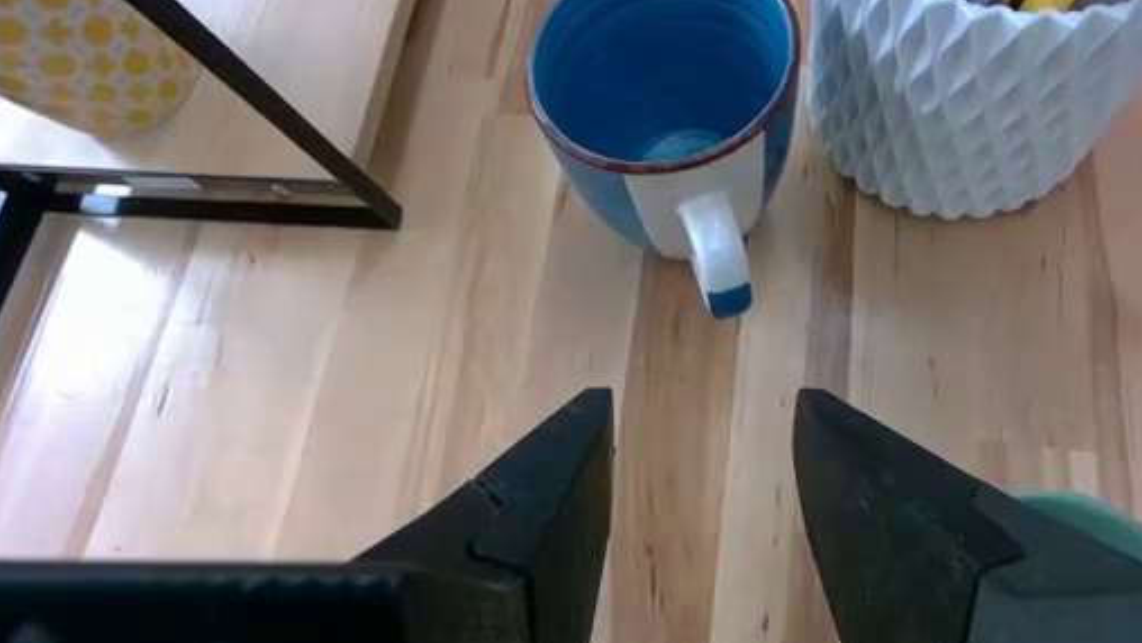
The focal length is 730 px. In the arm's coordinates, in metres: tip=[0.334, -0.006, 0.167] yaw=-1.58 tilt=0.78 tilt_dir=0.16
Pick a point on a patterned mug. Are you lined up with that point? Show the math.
Patterned mug: at (37, 32)
Where the gripper would land if lowered vertically: (756, 536)
Error right in the picture ≈ -0.237 m
Error up in the picture ≈ 0.162 m
Picture right, in the arm's axes = (cos(yaw), sin(yaw)) = (cos(-1.58), sin(-1.58)) = (-0.009, -1.000)
Picture up, in the arm's axes = (-sin(yaw), cos(yaw)) = (1.000, -0.009)
Move = error right * picture right + error up * picture up = -0.237 * (-0.009, -1.000) + 0.162 * (1.000, -0.009) = (0.164, 0.236) m
Goal = tip + move = (0.334, -0.006) + (0.164, 0.236) = (0.498, 0.230) m
Distance to move = sqrt(0.164^2 + 0.236^2) = 0.287 m
Lined up (within 0.02 m)? 0.287 >= 0.02, so no
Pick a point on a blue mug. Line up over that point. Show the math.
Blue mug: at (666, 50)
Where the gripper would land if lowered vertically: (756, 536)
Error right in the picture ≈ -0.021 m
Error up in the picture ≈ 0.166 m
Picture right, in the arm's axes = (cos(yaw), sin(yaw)) = (cos(-1.58), sin(-1.58)) = (-0.009, -1.000)
Picture up, in the arm's axes = (-sin(yaw), cos(yaw)) = (1.000, -0.009)
Move = error right * picture right + error up * picture up = -0.021 * (-0.009, -1.000) + 0.166 * (1.000, -0.009) = (0.166, 0.020) m
Goal = tip + move = (0.334, -0.006) + (0.166, 0.020) = (0.500, 0.014) m
Distance to move = sqrt(0.166^2 + 0.020^2) = 0.167 m
Already lined up (within 0.02 m)? 0.167 >= 0.02, so no
